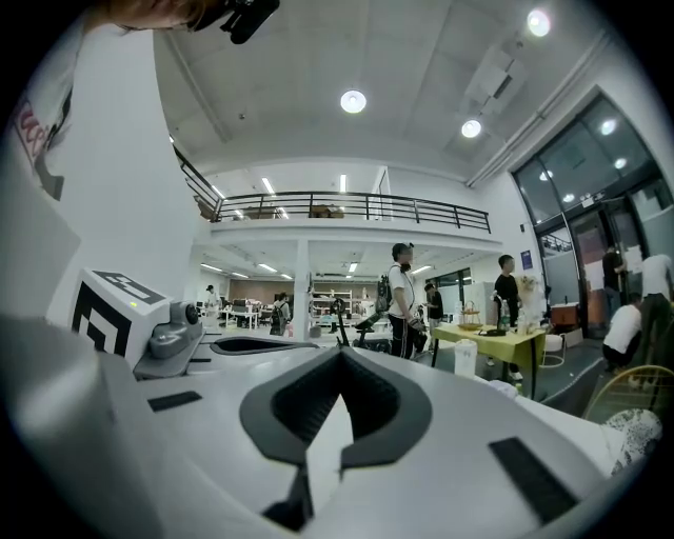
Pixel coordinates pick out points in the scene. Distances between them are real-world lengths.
**Question:** Compute the norm of the vector from the spot at (220, 185) to the spot at (282, 187).
**Answer:** 2.87m

**Question:** Depth estimate for the spot at (220, 185), please.
**Answer:** 5.51m

**Question:** How far is the spot at (200, 251) to the spot at (197, 237)?
**Answer:** 1.41m

**Question:** Work out how far the spot at (450, 239) is from the camera's viewpoint.
**Answer:** 3.36m

**Question:** Of the spot at (215, 222) and the spot at (200, 251), is the latter farther from the camera? Reply YES or NO.
**Answer:** YES

**Question:** Can you tell how far the spot at (282, 187) is from the camera?
**Answer:** 6.05m

**Question:** So how far away from us is the spot at (392, 138) in this picture?
**Answer:** 3.71m

